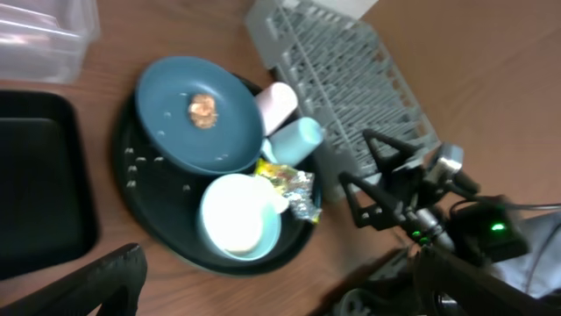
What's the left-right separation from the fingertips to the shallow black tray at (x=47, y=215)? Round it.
24cm left

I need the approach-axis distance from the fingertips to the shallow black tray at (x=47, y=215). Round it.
17cm

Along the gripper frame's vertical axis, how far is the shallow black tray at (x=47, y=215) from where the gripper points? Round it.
11cm down

